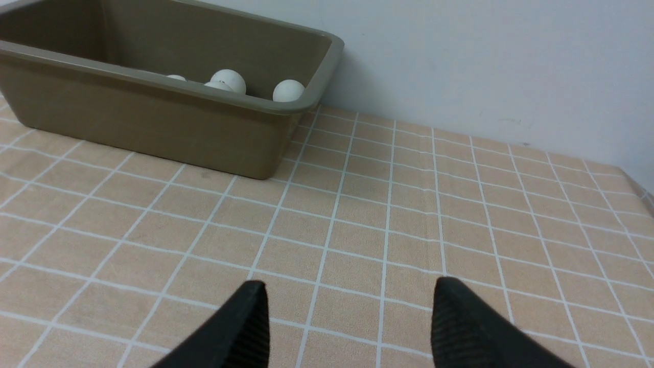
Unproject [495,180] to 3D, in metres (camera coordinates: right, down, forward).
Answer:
(0.171, -0.013, 0.501)

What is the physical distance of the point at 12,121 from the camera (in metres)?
0.434

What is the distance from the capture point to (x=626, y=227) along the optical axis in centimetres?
46.7

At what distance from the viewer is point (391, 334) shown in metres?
0.305

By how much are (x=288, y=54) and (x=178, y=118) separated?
0.646 ft

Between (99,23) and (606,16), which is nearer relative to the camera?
(606,16)

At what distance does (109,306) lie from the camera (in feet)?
0.938

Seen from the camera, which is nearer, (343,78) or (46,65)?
(46,65)

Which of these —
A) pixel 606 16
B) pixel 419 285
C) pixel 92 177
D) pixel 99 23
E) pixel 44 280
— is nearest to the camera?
pixel 44 280

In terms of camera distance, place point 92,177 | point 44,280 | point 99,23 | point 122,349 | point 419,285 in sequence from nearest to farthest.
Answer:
1. point 122,349
2. point 44,280
3. point 419,285
4. point 92,177
5. point 99,23

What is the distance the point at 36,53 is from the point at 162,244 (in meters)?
0.176

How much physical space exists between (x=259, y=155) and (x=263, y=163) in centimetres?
1.1

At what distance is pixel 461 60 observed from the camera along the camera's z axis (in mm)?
542

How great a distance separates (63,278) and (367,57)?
395mm

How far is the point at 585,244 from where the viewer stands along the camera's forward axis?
0.430 meters

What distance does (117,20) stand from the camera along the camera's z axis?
0.543 metres

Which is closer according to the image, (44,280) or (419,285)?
(44,280)

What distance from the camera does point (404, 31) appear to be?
0.533m

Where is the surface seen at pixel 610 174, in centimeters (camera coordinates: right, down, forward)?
(33.4, -2.3, 56.9)

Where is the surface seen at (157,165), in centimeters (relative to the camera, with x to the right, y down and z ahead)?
(-16.1, -2.4, 41.6)

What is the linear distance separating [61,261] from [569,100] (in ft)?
1.782

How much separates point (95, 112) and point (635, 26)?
546 mm

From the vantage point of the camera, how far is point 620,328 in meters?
0.346
